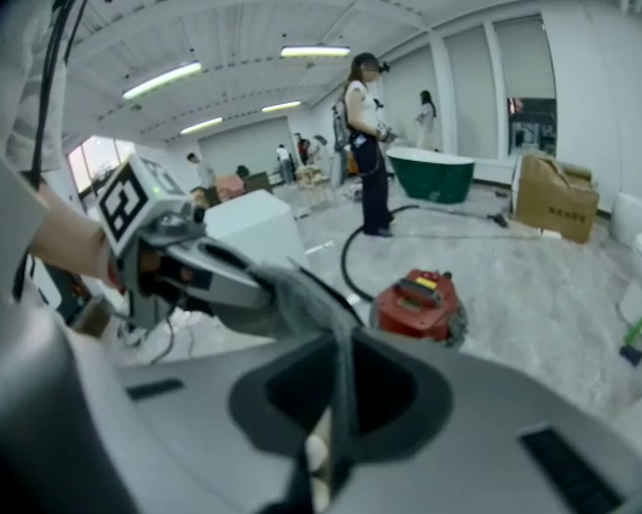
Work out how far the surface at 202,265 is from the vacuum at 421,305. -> 0.5 m
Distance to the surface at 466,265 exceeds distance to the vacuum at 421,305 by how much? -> 0.6 m
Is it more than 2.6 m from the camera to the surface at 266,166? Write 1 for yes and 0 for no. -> 1
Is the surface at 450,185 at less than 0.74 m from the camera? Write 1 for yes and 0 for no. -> 0
